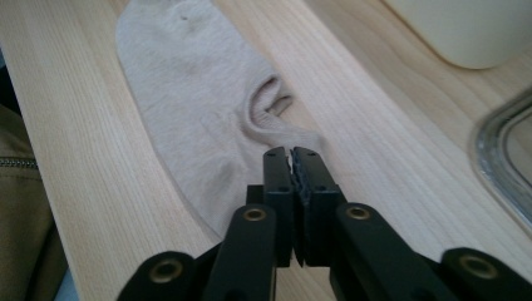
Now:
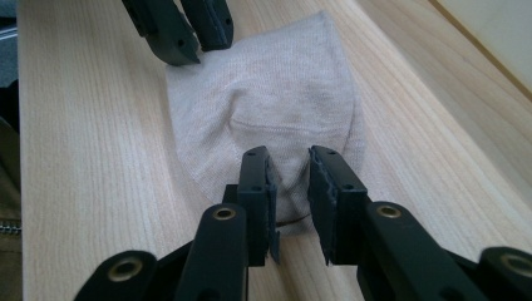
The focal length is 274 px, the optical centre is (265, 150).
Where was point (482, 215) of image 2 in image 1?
[349, 99]
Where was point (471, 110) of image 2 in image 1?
[347, 27]
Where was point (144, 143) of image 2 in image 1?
[108, 90]
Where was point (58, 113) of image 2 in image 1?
[40, 80]
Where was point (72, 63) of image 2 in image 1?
[41, 41]
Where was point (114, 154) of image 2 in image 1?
[88, 101]
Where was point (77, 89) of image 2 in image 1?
[50, 60]
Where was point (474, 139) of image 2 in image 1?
[348, 48]
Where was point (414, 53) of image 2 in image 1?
out of view
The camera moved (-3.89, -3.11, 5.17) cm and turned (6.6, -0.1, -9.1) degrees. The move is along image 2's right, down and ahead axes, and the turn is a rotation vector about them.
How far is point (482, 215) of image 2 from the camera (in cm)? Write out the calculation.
Match in image 1: (349, 99)
Lens distortion: small
Without the rotation = (349, 99) rotated by (-6.6, 0.1, 9.1) degrees = (353, 145)
Disparity in x = 353 - 482 = -129 px
Pixels from centre = 353 - 265 = 88 px
Depth = (focal length · move right - pixels from centre · move ahead) / disparity = (274 · (-3.89) - 88 · 5.17) / (-129) = (-1065.86 - 454.96) / (-129) = -1520.82 / (-129) = 11.8 cm
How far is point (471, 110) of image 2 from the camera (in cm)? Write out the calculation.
Match in image 1: (347, 27)
Lens distortion: small
Without the rotation = (347, 27) rotated by (-6.6, 0.1, 9.1) degrees = (359, 77)
Disparity in x = 359 - 471 = -112 px
Pixels from centre = 359 - 265 = 94 px
Depth = (focal length · move right - pixels from centre · move ahead) / disparity = (274 · (-3.89) - 94 · 5.17) / (-112) = (-1065.86 - 485.98) / (-112) = -1551.84 / (-112) = 13.9 cm
